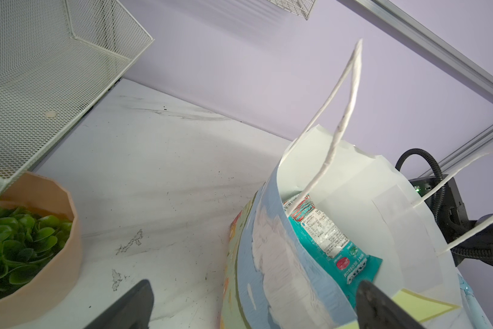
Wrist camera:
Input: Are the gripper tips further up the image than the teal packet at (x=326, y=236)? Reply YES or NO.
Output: NO
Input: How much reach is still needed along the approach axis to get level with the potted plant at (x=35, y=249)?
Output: approximately 0.089 meters
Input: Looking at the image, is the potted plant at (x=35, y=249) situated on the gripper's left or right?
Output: left
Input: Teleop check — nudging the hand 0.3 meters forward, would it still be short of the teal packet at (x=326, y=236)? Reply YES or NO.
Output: NO
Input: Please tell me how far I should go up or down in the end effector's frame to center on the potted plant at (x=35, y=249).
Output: down 0.066 meters
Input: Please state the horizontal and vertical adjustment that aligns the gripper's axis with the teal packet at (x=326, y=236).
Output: right 0.094 meters, down 0.104 meters
